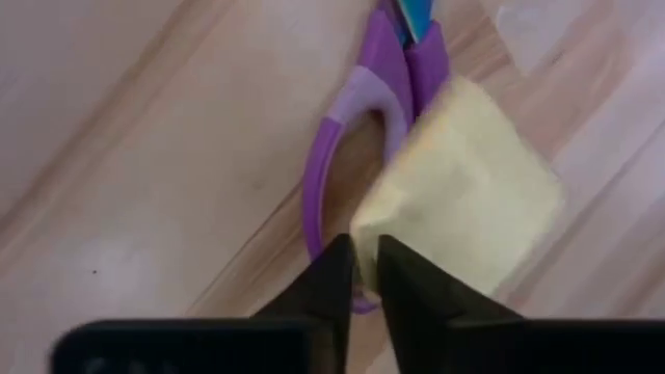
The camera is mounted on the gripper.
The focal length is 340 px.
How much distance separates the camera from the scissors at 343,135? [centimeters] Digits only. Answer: 10.8
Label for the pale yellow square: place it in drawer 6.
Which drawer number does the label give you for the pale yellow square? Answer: Drawer 6
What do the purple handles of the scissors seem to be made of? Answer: Plastic
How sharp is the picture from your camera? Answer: The picture is rather soft and blurry, with little fine detail.
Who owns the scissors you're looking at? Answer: I can't tell who owns the scissors from a photo.
